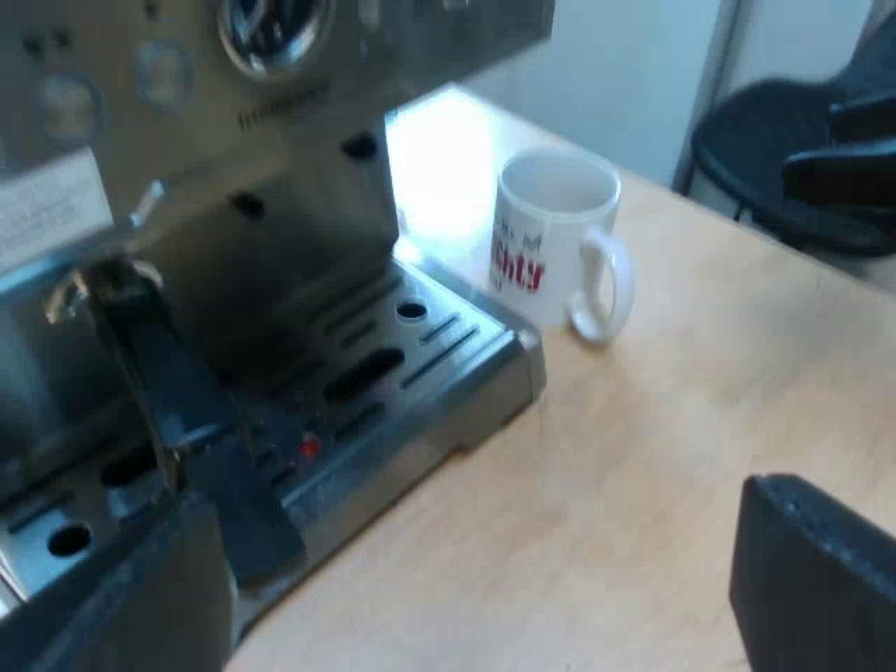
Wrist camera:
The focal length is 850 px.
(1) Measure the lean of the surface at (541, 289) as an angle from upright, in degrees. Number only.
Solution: 10
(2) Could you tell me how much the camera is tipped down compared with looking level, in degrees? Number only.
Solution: 43
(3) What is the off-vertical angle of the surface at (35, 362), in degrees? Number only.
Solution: 1
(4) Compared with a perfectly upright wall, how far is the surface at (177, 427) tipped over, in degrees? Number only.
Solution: 86
